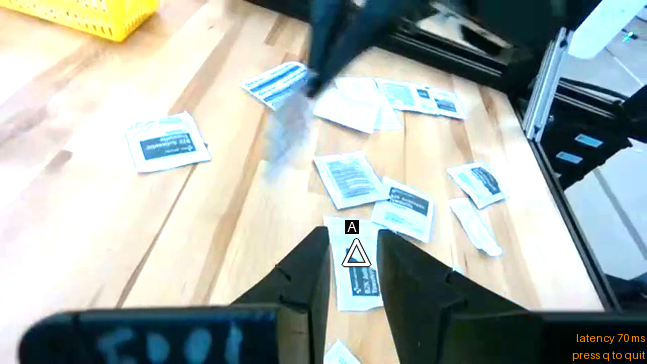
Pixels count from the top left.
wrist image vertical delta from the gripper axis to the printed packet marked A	down: 73 millimetres
